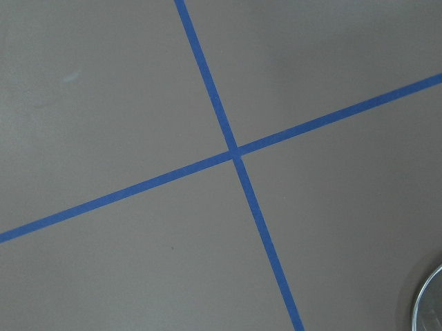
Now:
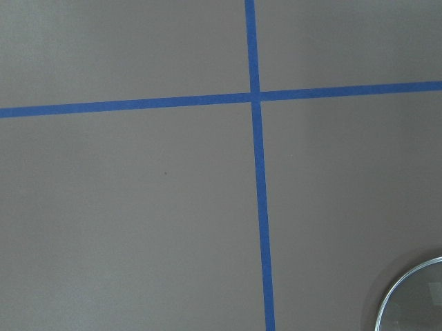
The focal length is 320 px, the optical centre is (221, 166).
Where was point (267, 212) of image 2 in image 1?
[278, 257]
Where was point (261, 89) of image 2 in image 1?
[238, 145]
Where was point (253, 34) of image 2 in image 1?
[216, 96]
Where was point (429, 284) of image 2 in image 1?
out of view
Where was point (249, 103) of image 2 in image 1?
[231, 161]
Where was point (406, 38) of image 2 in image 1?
[360, 57]
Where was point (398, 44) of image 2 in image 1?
[354, 65]
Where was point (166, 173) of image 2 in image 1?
[172, 247]
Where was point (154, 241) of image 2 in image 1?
[180, 314]
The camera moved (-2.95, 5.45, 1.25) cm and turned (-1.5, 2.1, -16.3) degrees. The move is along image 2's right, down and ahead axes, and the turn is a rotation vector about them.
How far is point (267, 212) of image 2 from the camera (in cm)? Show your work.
In image 1: (278, 257)
Lens distortion: small
With the camera's turn undone = (278, 257) rotated by (1.5, -2.1, 16.3) degrees = (239, 258)
Parallax in y = 258 - 212 = 46 px
Pixels from centre = 258 - 166 = 92 px
Depth = (focal length * move down - pixels from centre * move ahead) / parallax = (320 * 5.45 - 92 * 1.25) / 46 = (1744 - 115) / 46 = 1629 / 46 = 35.4 cm
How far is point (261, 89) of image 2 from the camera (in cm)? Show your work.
In image 1: (238, 145)
Lens distortion: small
With the camera's turn undone = (238, 145) rotated by (1.5, -2.1, 16.3) degrees = (233, 141)
Parallax in y = 141 - 89 = 52 px
Pixels from centre = 141 - 166 = -25 px
Depth = (focal length * move down - pixels from centre * move ahead) / parallax = (320 * 5.45 - (-25) * 1.25) / 52 = (1744 - (-31.25)) / 52 = 1775.25 / 52 = 34.1 cm
